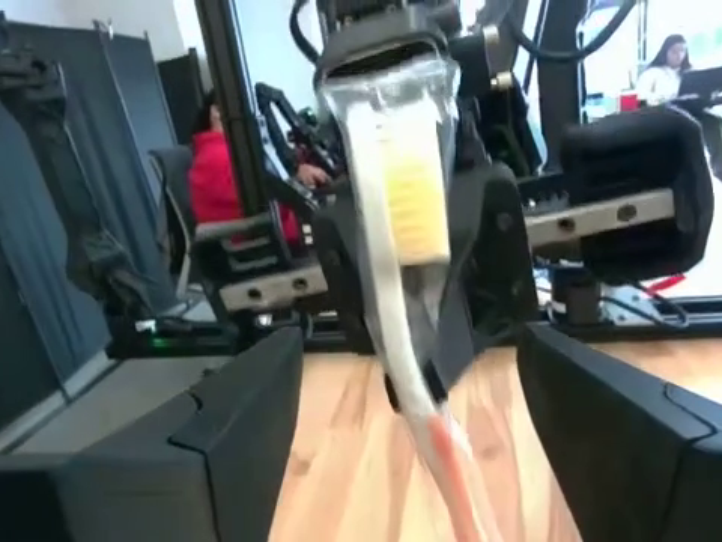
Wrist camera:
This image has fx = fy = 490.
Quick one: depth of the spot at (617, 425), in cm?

Roughly 7.1cm.

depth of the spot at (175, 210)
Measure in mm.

Roughly 2149mm.

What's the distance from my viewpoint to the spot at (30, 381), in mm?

Looks like 2276mm.

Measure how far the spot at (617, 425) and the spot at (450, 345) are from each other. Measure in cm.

Approximately 5.6cm.

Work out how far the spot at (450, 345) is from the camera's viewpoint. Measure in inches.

About 4.9in.

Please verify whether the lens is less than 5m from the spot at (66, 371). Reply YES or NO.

YES

